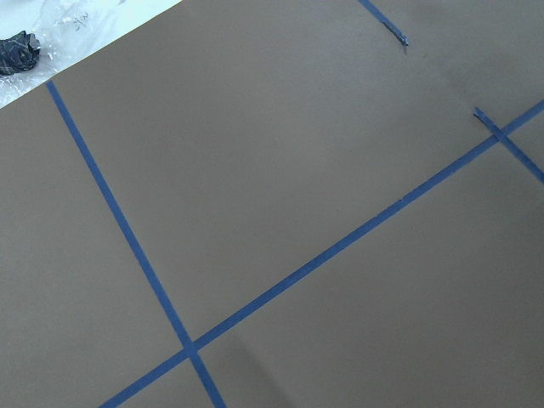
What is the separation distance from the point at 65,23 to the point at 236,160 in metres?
0.445

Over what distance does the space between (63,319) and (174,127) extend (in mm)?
246

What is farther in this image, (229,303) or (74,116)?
(74,116)

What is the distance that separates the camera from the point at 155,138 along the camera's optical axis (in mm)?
477

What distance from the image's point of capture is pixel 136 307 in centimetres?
41.4

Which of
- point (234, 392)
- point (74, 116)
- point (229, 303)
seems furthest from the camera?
point (74, 116)

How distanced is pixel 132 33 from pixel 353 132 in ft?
1.071

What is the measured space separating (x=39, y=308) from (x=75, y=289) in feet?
0.140

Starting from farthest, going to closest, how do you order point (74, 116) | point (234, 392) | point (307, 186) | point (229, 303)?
point (74, 116) → point (307, 186) → point (229, 303) → point (234, 392)

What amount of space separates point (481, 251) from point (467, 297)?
5.0 centimetres

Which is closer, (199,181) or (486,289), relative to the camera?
(486,289)

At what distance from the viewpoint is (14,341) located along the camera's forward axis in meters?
0.415

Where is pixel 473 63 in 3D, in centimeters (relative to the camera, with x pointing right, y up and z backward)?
(23.9, 17.0, -46.7)

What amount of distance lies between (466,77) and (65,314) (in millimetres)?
522

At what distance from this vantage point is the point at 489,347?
0.369 m

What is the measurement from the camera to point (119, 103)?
49.8 centimetres

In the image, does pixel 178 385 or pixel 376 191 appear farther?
pixel 376 191

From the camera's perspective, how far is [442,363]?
1.209 feet

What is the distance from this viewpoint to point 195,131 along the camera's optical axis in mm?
475

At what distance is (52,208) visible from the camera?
1.512 feet

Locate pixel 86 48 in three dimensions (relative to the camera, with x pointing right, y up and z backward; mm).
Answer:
(-302, 256, -640)

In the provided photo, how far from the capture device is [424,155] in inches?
17.19

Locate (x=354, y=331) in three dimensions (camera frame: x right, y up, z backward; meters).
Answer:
(0.080, -0.122, -0.385)
